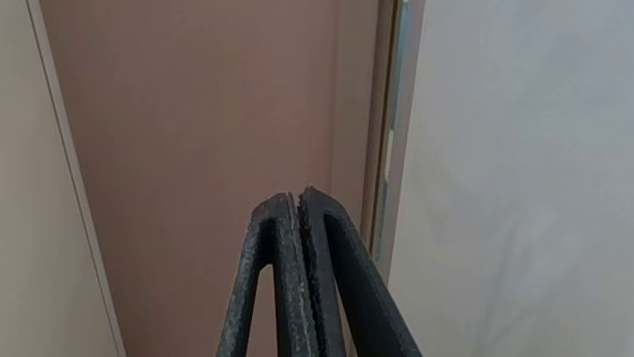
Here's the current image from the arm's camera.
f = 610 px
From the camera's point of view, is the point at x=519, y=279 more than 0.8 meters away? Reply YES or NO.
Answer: NO
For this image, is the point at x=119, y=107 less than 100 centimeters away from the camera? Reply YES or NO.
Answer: YES
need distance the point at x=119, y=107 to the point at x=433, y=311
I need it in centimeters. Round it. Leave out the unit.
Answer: 40
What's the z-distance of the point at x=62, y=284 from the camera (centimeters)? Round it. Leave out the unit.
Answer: 46
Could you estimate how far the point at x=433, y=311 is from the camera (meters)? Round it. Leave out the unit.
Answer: 0.68
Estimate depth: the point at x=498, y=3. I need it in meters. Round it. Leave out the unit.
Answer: 0.50
